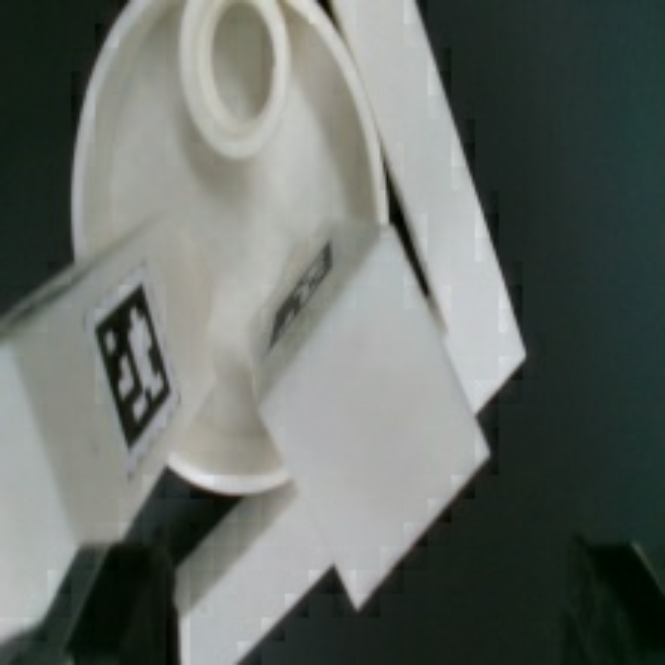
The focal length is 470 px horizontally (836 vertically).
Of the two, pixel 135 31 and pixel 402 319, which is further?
pixel 135 31

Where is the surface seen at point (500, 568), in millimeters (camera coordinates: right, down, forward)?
(73, 61, 211)

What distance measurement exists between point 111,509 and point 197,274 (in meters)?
0.066

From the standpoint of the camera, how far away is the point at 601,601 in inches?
2.88

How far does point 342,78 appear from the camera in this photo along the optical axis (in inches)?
5.90

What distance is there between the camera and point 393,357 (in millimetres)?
96

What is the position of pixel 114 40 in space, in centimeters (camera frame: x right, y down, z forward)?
(-6.7, -4.9, 14.2)

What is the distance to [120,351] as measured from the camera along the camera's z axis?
12.3 centimetres

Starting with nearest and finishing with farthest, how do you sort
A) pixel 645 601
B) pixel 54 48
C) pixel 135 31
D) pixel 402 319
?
pixel 645 601 < pixel 402 319 < pixel 135 31 < pixel 54 48

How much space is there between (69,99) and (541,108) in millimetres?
175

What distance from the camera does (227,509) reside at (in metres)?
0.200

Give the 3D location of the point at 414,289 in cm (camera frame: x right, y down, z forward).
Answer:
(1.5, -0.4, 9.4)

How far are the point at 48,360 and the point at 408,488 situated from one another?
3.12 inches

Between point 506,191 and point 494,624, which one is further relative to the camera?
point 494,624

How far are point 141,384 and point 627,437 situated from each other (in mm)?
195

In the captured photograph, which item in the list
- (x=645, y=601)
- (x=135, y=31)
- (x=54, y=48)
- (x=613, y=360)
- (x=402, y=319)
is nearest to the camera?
(x=645, y=601)

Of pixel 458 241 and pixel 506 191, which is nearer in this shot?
pixel 458 241

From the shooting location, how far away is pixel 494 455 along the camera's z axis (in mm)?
202

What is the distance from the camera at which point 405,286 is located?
0.306 feet

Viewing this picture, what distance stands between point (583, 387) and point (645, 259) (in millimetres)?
37

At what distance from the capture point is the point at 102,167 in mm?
162

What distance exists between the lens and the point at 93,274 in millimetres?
118

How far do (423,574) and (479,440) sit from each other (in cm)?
12.1
